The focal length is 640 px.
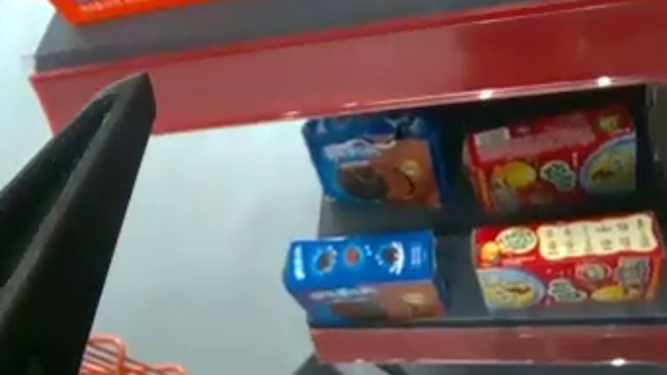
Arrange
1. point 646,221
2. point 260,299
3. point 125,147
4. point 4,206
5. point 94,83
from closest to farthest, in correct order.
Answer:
point 4,206, point 125,147, point 94,83, point 646,221, point 260,299

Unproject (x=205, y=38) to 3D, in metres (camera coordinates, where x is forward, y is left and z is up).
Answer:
(0.299, 0.060, 0.071)

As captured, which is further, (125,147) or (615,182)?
(615,182)

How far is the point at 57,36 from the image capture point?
335 millimetres

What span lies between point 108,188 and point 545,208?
23.69 inches

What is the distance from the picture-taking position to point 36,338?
3.38 inches

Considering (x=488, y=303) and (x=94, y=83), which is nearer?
(x=94, y=83)

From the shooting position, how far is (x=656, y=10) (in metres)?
0.236

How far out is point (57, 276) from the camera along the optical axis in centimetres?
9.1

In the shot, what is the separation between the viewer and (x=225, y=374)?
1.344m

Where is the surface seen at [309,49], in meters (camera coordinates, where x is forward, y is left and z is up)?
(0.281, 0.010, 0.062)

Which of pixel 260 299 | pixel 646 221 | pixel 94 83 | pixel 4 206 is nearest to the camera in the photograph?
pixel 4 206

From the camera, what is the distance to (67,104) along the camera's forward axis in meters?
0.337

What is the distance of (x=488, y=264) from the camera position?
1.881 feet

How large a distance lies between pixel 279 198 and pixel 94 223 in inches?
55.12

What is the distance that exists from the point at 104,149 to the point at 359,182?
1.964 feet

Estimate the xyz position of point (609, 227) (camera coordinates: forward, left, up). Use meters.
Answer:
(0.544, -0.237, -0.034)

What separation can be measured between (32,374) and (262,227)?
1395 millimetres

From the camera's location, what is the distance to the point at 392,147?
2.120 feet

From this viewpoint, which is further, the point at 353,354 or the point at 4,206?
the point at 353,354

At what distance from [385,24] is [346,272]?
391mm

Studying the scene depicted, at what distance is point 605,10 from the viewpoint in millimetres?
240

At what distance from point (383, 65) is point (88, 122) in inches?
7.29
